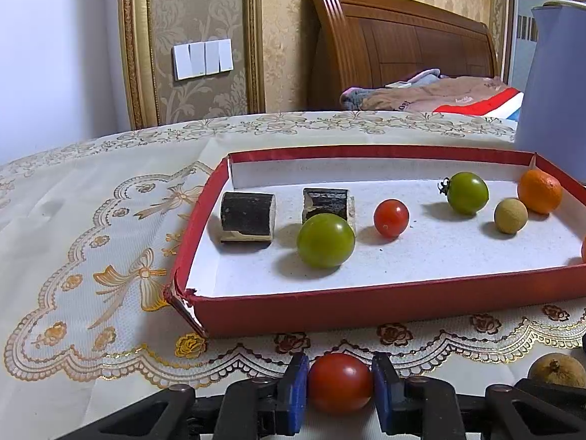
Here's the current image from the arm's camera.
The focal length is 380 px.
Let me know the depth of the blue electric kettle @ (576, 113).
~36.4 cm
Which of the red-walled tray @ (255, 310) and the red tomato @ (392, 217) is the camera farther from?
the red tomato
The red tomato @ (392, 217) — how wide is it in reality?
~2.7 cm
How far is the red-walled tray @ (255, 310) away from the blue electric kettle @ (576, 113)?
~43.6 cm
